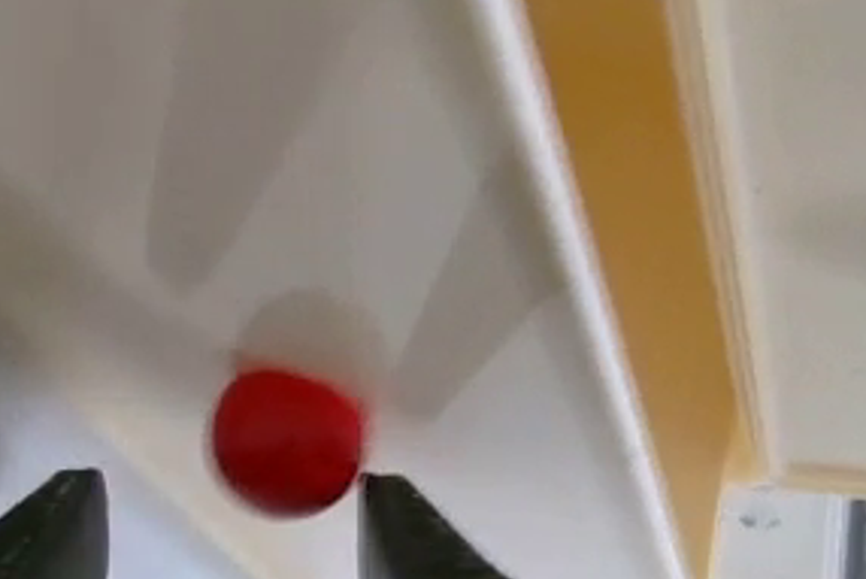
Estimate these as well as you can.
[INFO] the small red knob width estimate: 1.8 cm
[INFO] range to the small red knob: 13.5 cm
